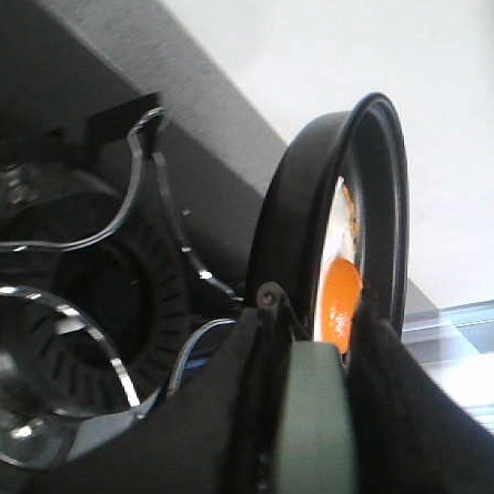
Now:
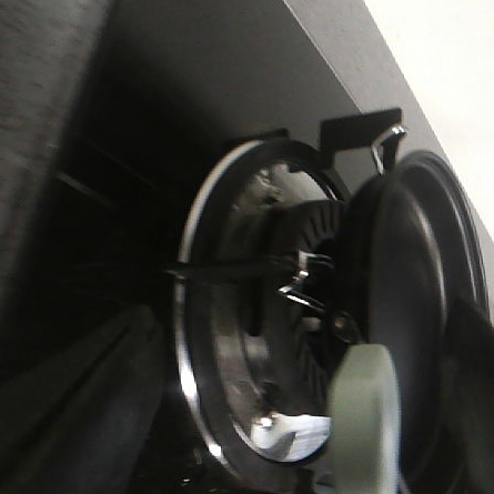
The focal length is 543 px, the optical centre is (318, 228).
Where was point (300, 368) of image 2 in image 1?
[53, 369]
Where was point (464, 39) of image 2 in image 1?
[266, 27]
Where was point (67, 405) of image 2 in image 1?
on the gripper
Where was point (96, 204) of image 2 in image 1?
out of view
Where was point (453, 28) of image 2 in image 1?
[252, 16]
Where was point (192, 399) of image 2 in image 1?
out of view
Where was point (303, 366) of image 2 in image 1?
[58, 367]
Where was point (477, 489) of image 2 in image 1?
on the gripper
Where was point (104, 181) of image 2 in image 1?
out of view
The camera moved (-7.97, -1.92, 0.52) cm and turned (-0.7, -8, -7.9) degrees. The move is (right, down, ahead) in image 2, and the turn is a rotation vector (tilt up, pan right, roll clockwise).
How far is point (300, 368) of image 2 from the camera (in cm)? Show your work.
In image 1: (53, 369)
Lens distortion: small
With the camera's turn undone = (53, 369) rotated by (0.7, 8, 7.9) degrees = (127, 324)
Parallax in x = 127 - 300 = -173 px
Pixels from centre = 127 - 318 = -191 px
Depth = (focal length × move right - pixels from centre × move ahead) / parallax = (543 × (-7.97) - (-191) × 0.52) / (-173) = (-4327.71 - (-99.32)) / (-173) = -4228.39 / (-173) = 24.4 cm
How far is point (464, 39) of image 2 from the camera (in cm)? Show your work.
In image 1: (266, 27)
Lens distortion: small
With the camera's turn undone = (266, 27) rotated by (0.7, 8, 7.9) degrees = (370, 19)
Parallax in x = 370 - 464 = -94 px
Pixels from centre = 370 - 318 = 52 px
Depth = (focal length × move right - pixels from centre × move ahead) / parallax = (543 × (-7.97) - 52 × 0.52) / (-94) = (-4327.71 - 27.04) / (-94) = -4354.75 / (-94) = 46.3 cm
